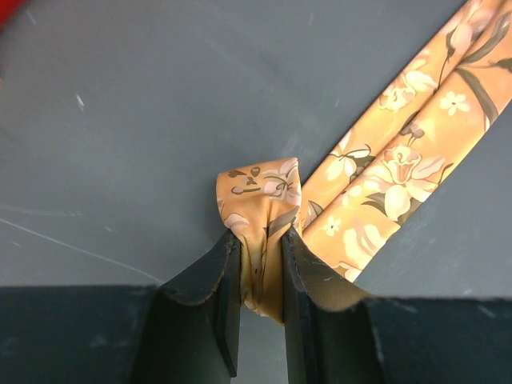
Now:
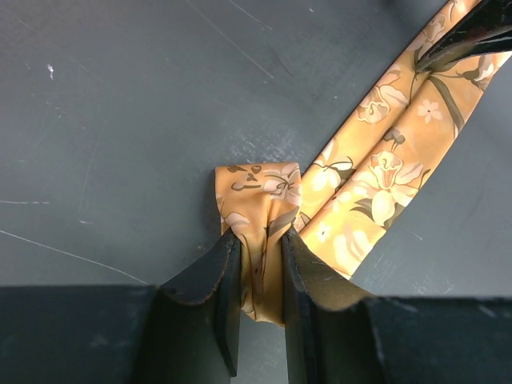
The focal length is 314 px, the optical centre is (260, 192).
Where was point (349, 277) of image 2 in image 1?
[359, 272]
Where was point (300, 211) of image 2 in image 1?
[309, 205]
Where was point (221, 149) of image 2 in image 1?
[233, 146]
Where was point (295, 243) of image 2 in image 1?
on the gripper
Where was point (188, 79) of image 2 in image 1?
[203, 82]
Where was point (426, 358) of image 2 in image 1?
on the gripper
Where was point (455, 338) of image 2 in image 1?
on the gripper
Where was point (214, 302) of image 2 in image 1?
on the gripper
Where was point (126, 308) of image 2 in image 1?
on the gripper
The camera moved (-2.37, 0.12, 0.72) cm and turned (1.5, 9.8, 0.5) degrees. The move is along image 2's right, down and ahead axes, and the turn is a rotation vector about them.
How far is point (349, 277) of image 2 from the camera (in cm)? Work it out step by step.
In image 1: (359, 272)
Lens distortion: small
With the camera's turn undone = (359, 272) rotated by (-1.5, -9.8, -0.5) degrees = (304, 277)
Disparity in x = 304 − 349 = -45 px
Pixels from centre = 304 − 260 = 44 px
Depth = (focal length × move right − pixels from centre × move ahead) / disparity = (314 × (-2.37) − 44 × 0.72) / (-45) = (-744.18 − 31.68) / (-45) = -775.86 / (-45) = 17.2 cm
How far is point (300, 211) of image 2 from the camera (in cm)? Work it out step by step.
In image 1: (309, 205)
Lens distortion: small
With the camera's turn undone = (309, 205) rotated by (-1.5, -9.8, -0.5) degrees = (255, 213)
Disparity in x = 255 − 300 = -45 px
Pixels from centre = 255 − 260 = -5 px
Depth = (focal length × move right − pixels from centre × move ahead) / disparity = (314 × (-2.37) − (-5) × 0.72) / (-45) = (-744.18 − (-3.6)) / (-45) = -740.58 / (-45) = 16.5 cm
